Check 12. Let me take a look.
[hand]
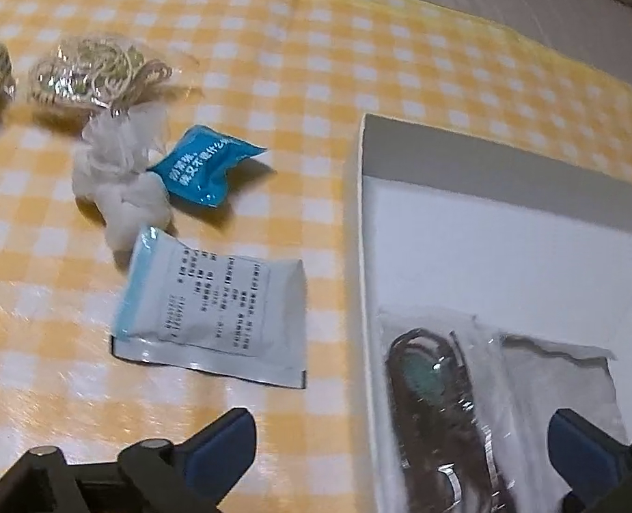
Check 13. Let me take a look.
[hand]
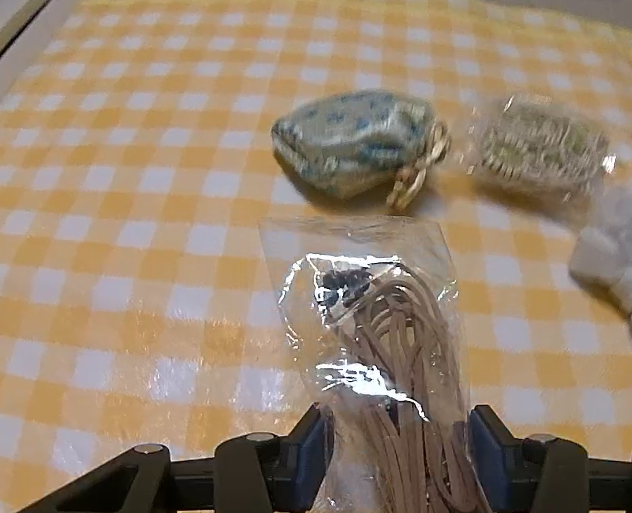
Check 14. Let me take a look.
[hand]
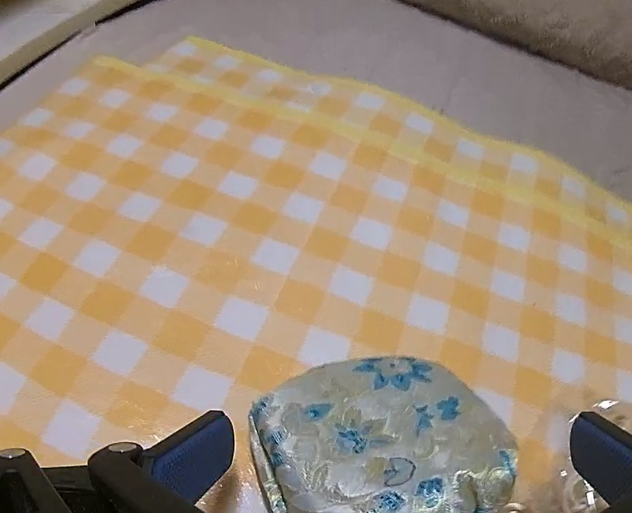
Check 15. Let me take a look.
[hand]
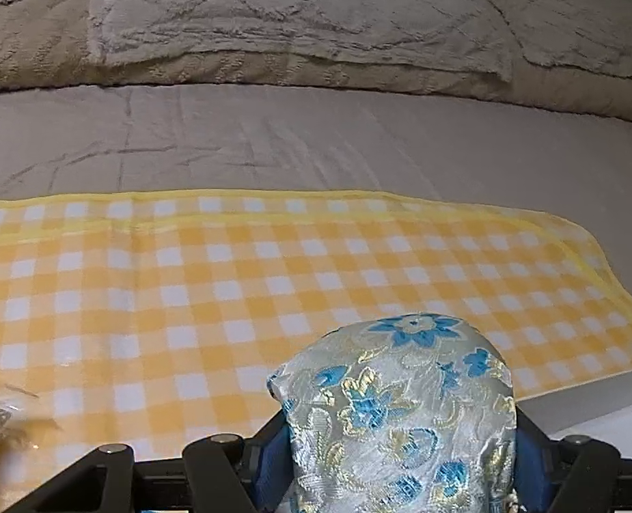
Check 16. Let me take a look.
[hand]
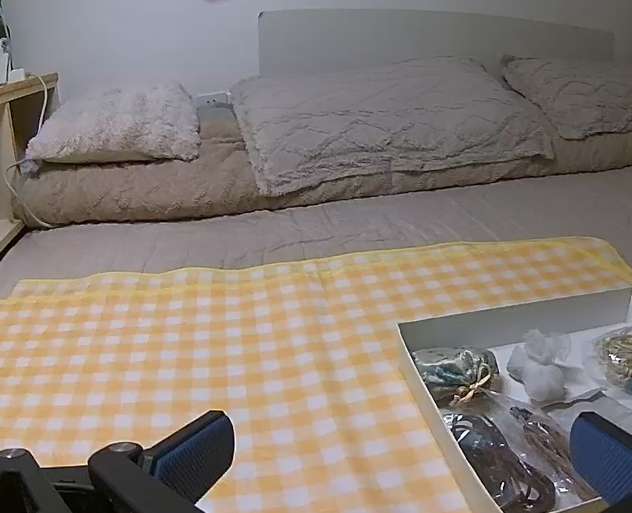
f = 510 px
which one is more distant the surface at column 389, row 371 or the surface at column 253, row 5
The surface at column 253, row 5
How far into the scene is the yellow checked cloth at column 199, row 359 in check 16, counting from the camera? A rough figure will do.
0.56 m
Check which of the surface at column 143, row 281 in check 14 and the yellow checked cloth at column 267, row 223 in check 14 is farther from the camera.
The yellow checked cloth at column 267, row 223 in check 14
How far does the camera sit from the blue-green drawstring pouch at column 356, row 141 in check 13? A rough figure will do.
0.25 m
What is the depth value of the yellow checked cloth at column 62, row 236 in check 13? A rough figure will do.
0.26 m
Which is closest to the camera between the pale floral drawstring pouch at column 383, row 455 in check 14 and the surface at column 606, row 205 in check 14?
The pale floral drawstring pouch at column 383, row 455 in check 14
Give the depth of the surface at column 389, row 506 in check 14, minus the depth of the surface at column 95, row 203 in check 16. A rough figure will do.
-0.83 m
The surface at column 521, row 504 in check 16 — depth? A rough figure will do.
0.32 m
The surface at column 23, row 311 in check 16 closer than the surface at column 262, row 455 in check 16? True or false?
False
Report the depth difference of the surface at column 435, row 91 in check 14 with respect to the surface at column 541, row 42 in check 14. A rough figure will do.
-0.11 m
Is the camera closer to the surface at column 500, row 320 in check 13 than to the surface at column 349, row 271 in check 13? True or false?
False
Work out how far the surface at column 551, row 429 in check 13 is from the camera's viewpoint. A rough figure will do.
0.20 m
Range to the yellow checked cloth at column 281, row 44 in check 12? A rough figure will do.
0.40 m
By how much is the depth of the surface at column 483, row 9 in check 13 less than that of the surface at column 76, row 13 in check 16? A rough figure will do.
0.71 m
